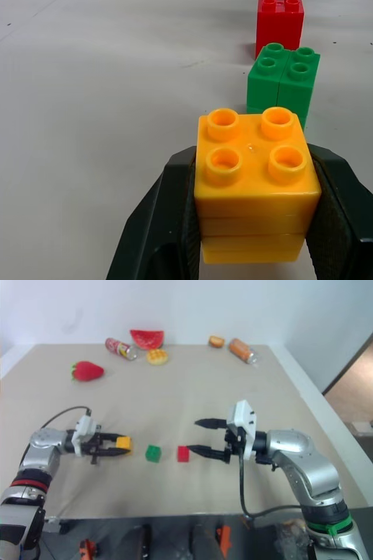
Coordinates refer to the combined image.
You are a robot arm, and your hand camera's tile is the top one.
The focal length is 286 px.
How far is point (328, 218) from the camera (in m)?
0.068
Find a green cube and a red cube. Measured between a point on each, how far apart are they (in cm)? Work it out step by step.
Green cube: pixel (284, 84), depth ≈ 13.8 cm
Red cube: pixel (280, 19), depth ≈ 19.2 cm
Offset in the image plane ≈ 5.5 cm
Depth offset = 19.2 − 13.8 = 5.4 cm
Total distance = √(offset in the image plane² + depth offset²) = √(5.5² + 5.4²) = 7.7 cm
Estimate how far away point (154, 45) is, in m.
0.236
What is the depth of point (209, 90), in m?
0.190
